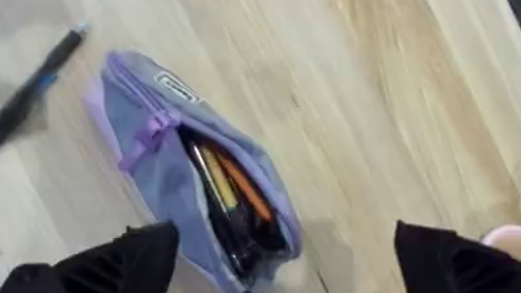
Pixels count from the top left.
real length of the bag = 21.1cm
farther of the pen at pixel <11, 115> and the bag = The pen
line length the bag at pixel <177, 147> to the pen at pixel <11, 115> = 17.3cm
